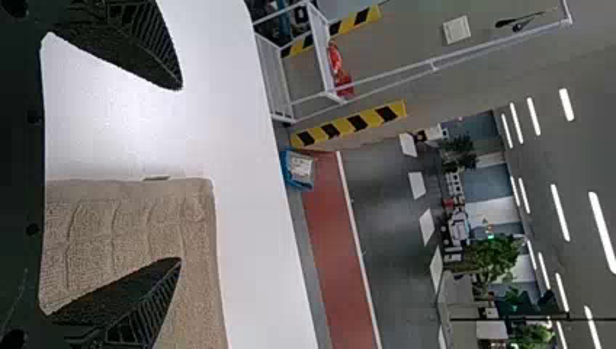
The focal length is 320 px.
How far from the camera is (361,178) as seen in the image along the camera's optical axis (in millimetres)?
3544

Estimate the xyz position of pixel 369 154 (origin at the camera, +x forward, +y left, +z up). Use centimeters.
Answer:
(408.1, -79.7, 23.6)

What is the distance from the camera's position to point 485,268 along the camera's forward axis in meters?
7.487

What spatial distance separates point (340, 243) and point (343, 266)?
0.190 m

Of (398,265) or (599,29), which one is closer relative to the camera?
(599,29)

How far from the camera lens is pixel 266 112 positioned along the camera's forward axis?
0.456 metres

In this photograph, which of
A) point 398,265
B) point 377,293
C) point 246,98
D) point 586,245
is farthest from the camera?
point 586,245

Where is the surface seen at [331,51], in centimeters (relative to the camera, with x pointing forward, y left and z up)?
(180.7, -13.7, 69.9)

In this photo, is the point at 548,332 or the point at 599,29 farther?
the point at 548,332

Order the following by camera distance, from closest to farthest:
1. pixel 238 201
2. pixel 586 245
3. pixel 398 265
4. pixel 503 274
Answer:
pixel 238 201 → pixel 398 265 → pixel 586 245 → pixel 503 274

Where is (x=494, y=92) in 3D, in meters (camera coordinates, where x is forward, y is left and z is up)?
(1.807, -1.080, 0.468)

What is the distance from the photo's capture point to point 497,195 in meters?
12.389

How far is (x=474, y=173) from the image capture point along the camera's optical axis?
41.651ft

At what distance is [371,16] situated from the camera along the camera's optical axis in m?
1.923

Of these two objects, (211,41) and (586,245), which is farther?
(586,245)

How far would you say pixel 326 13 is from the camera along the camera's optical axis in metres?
2.075

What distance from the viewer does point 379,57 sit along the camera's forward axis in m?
1.906

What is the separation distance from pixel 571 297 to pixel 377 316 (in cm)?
748.2

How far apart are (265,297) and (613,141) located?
5.110 m

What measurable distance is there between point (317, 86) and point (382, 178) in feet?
8.523

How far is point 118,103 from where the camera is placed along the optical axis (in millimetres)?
268

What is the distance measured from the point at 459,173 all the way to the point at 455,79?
40.823 ft

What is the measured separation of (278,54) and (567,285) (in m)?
9.368
